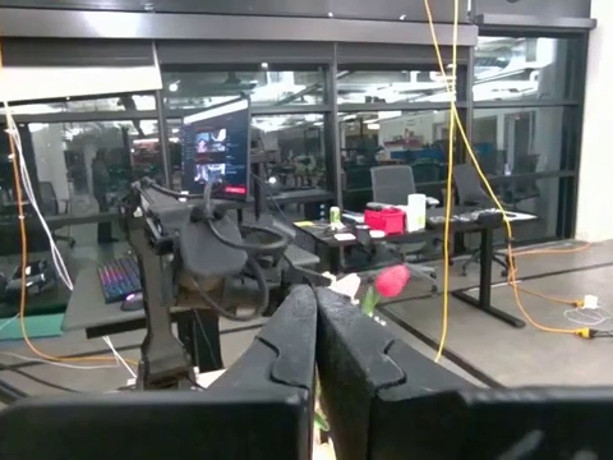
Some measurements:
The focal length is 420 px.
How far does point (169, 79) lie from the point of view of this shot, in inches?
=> Its depth is about 130.6 in.
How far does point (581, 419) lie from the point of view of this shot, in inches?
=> Its depth is about 1.4 in.
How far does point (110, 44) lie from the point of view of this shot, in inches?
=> Its depth is about 123.7 in.
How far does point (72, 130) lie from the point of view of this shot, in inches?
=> Its depth is about 124.8 in.
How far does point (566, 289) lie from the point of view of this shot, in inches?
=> Its depth is about 148.7 in.
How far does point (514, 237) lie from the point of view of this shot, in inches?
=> Its depth is about 205.3 in.
